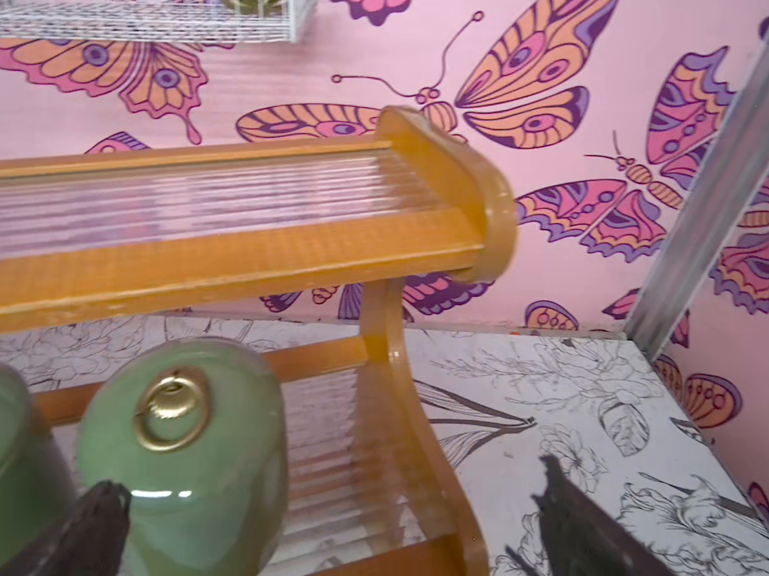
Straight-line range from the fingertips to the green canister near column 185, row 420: 70 millimeters.
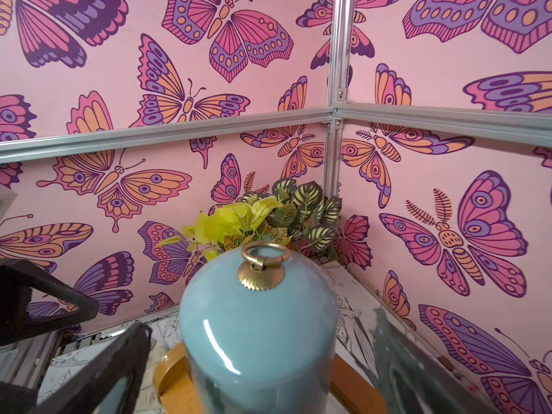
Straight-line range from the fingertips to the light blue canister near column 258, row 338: 8 millimeters.
